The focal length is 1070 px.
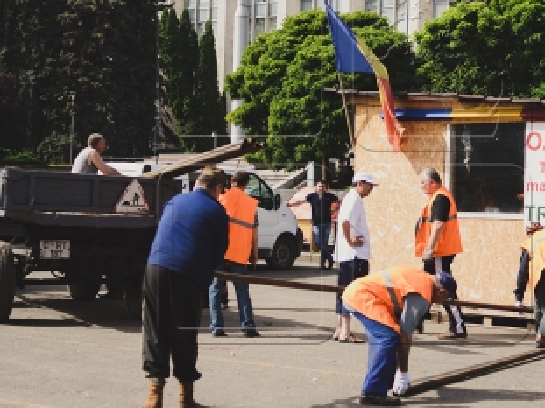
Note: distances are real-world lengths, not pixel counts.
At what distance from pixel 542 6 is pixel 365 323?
32.8 m

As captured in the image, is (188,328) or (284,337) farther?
(284,337)

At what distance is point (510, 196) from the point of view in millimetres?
14184

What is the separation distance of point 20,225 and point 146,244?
1.63 meters

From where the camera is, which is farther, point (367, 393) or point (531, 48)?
point (531, 48)

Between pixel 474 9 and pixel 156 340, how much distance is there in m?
34.6

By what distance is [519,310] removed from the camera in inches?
501

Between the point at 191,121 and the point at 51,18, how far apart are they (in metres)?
10.4

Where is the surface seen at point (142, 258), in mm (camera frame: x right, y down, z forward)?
(-1711, 715, 14346)

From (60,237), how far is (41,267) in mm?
462

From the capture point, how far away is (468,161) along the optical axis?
569 inches

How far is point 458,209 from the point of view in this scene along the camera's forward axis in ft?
47.9

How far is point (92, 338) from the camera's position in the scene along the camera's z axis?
12415 mm

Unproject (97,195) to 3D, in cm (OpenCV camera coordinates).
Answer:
(-222, -12, 1374)

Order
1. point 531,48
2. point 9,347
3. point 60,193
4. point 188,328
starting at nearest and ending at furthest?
point 188,328 → point 9,347 → point 60,193 → point 531,48

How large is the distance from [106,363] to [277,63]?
38173 mm

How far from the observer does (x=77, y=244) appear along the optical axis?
13848 mm

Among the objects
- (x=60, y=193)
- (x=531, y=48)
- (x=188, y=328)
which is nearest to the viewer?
(x=188, y=328)

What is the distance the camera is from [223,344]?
1224 cm

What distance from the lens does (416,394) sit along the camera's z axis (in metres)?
9.12

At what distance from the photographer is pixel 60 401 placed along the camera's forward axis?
28.1 ft

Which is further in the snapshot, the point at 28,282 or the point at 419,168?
the point at 28,282

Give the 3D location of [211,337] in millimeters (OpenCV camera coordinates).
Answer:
(-721, 1578, 12836)
